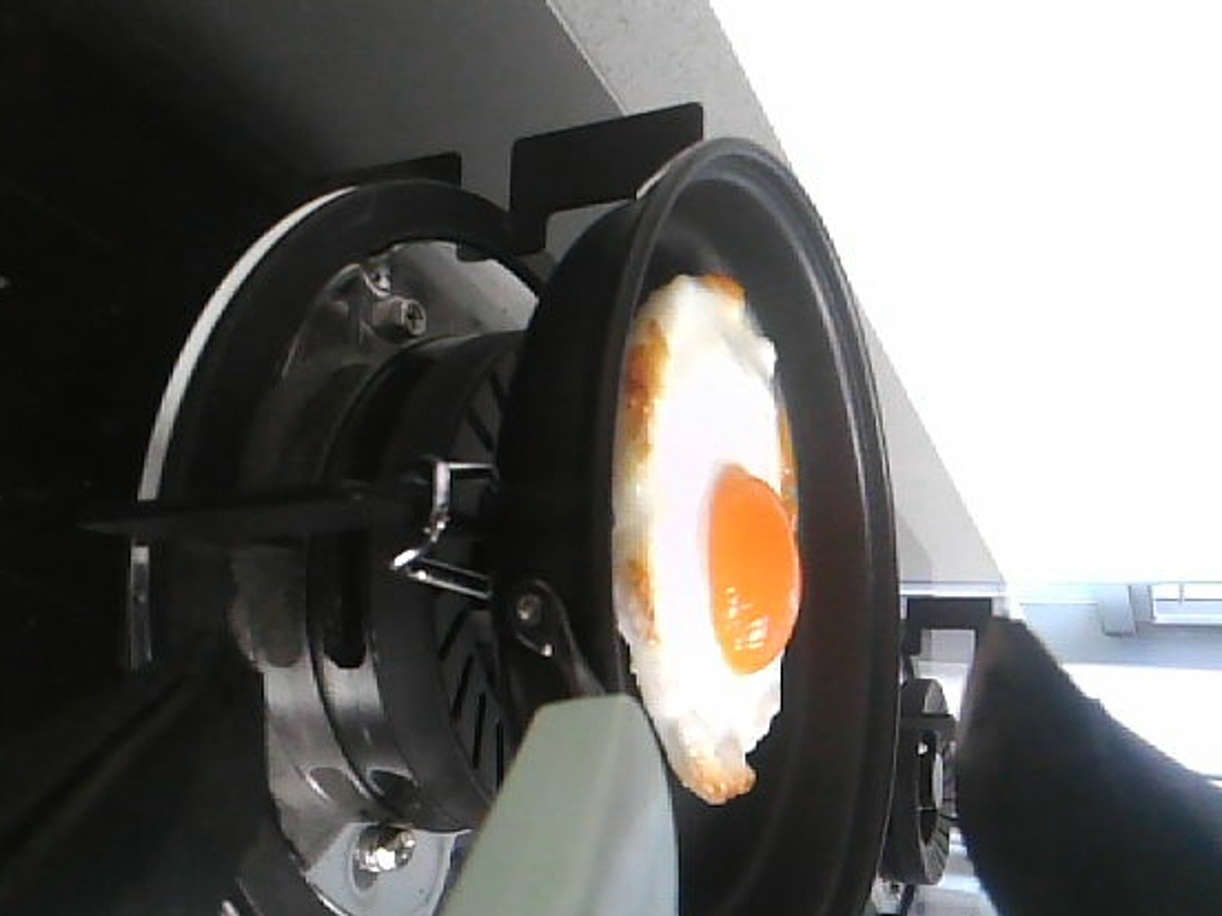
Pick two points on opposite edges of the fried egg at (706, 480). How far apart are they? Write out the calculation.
Actual size ≈ 10.8 cm
Edges: (706, 278), (706, 799)
Apparent size = 799 − 278 = 521 px
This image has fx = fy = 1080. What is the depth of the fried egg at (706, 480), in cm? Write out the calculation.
Depth = focal length × actual size / apparent size = 1080 × 10.8 / 521 = 22.4 cm
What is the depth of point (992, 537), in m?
1.09
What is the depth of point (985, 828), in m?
0.10
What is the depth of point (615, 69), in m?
0.38
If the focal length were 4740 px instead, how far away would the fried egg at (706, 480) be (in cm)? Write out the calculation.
Depth = focal length × actual size / apparent size = 4740 × 10.8 / 521 = 98.3 cm
